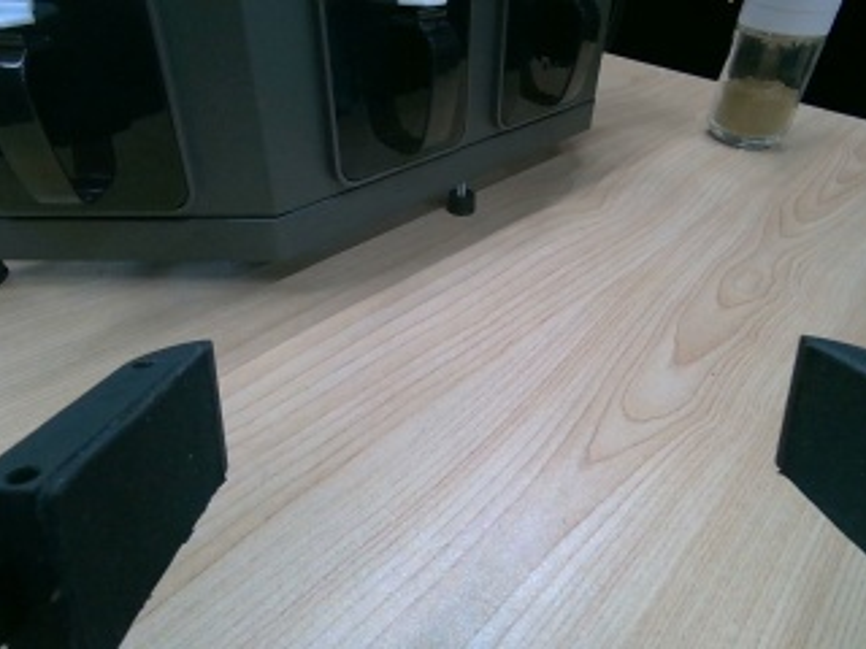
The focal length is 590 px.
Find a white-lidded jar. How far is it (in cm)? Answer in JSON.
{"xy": [756, 95], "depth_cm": 44.9}
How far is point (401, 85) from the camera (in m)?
0.270
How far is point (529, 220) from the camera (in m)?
0.369
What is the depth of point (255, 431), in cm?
21.1
